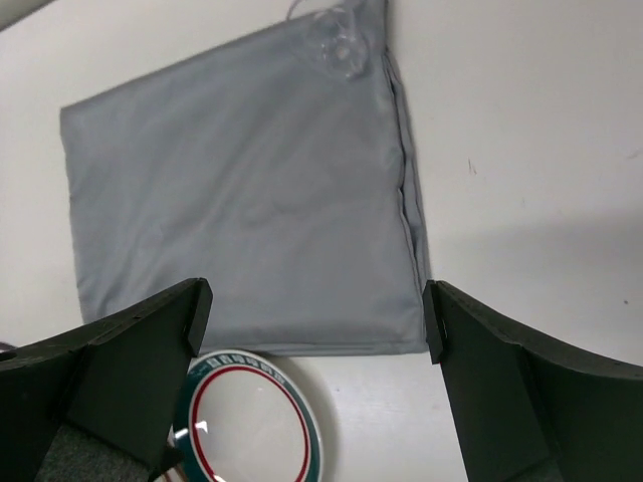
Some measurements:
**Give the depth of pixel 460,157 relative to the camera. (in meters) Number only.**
0.358

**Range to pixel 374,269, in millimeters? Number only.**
385

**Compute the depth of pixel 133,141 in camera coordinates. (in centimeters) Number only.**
49.6

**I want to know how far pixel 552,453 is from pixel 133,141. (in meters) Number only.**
0.541

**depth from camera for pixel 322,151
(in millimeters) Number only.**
405

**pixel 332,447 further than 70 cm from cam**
no

